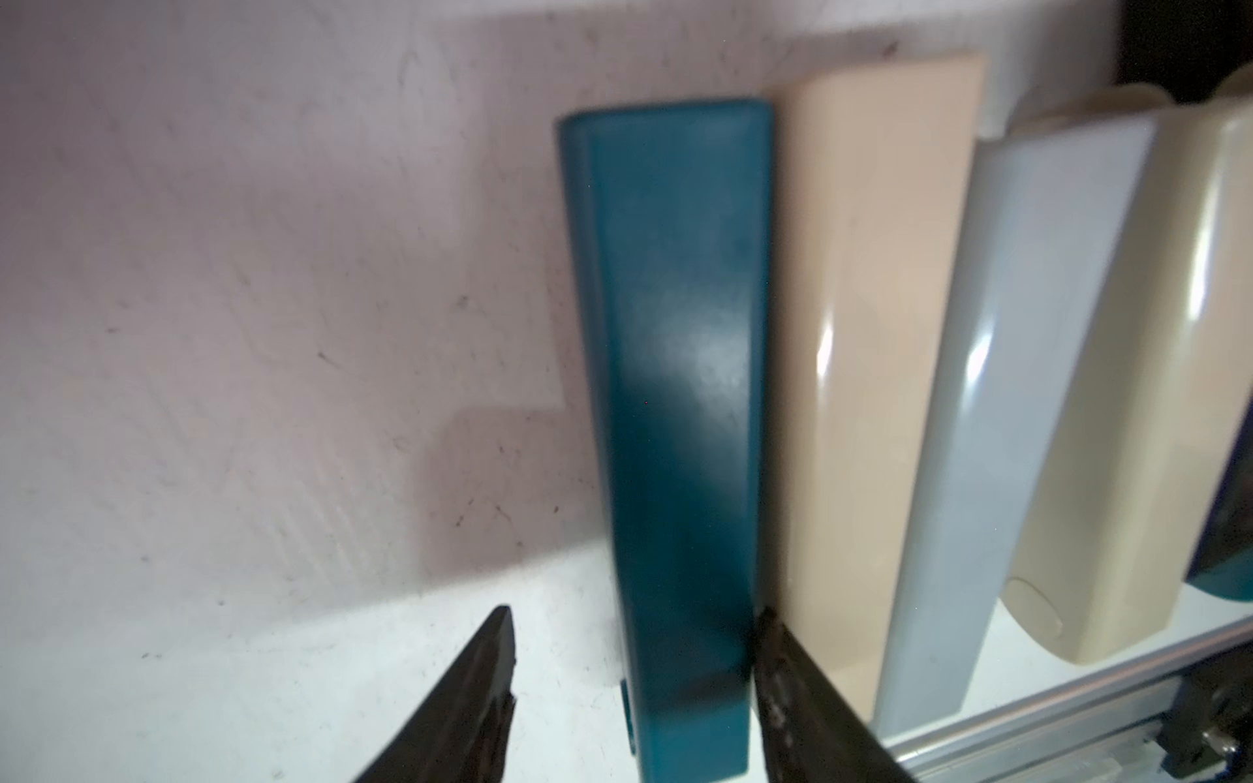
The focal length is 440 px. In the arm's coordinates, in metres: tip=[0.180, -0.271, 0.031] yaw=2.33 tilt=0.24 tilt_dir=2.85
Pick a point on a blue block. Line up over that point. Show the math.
Blue block: at (667, 403)
Spot straight below the gripper: (626, 633)
Offset right in the image ≈ 0.003 m
Offset up in the image ≈ 0.055 m
Image right, in the arm's axes = (cos(yaw), sin(yaw)) = (cos(2.33), sin(2.33)) = (-0.688, 0.725)
Image up, in the arm's axes = (-sin(yaw), cos(yaw)) = (-0.725, -0.688)
Move = offset right · image right + offset up · image up = 0.003 · (-0.688, 0.725) + 0.055 · (-0.725, -0.688) = (-0.042, -0.036) m
New position = tip + move = (0.180, -0.271) + (-0.042, -0.036) = (0.138, -0.307) m
Distance to move = √((-0.042)² + (-0.036)²) = 0.055 m
Lined up already (within 0.02 m)? 0.055 ≥ 0.02, so no
